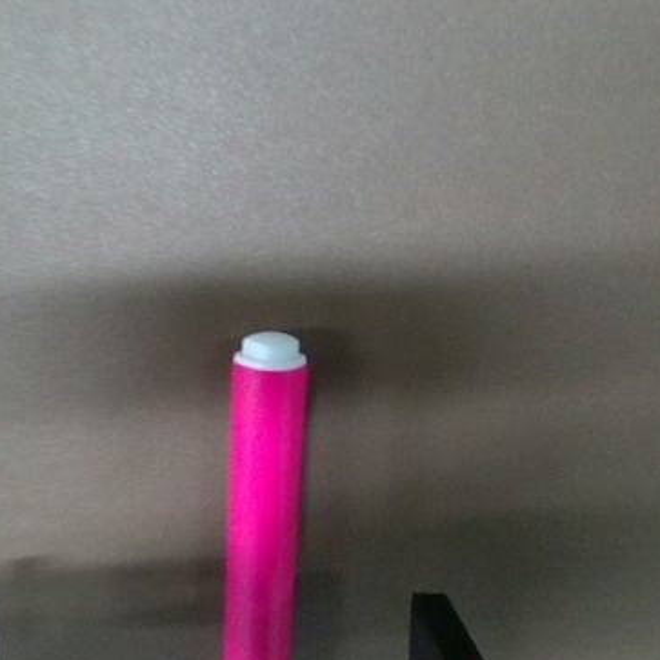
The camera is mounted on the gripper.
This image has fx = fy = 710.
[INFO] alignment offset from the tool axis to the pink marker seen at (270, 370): right by 1.4 cm / up by 5.8 cm
